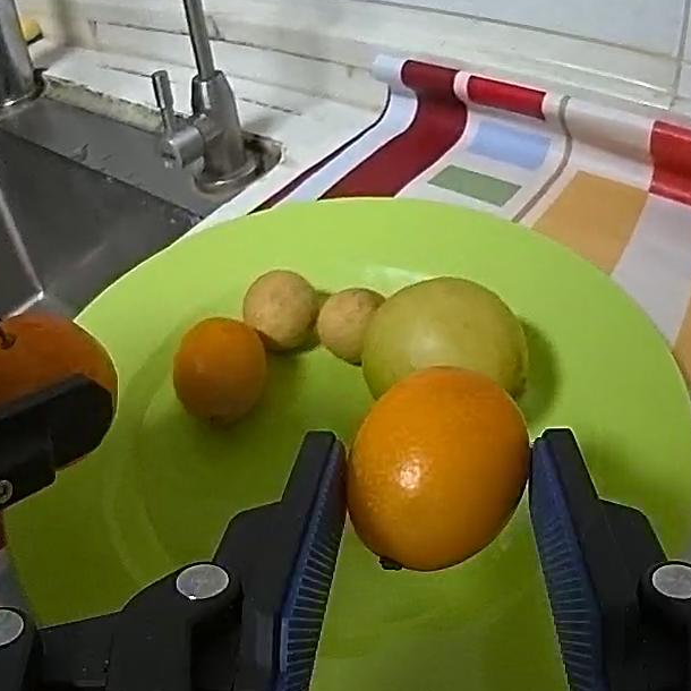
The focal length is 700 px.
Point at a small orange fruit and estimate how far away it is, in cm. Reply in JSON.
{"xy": [436, 471], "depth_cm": 10.6}
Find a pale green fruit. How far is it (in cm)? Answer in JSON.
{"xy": [436, 323], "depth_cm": 19.9}
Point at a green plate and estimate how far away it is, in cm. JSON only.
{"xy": [436, 665], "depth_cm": 15.3}
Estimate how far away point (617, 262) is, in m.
0.289
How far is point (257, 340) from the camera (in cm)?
22.2
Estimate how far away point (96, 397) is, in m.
0.142
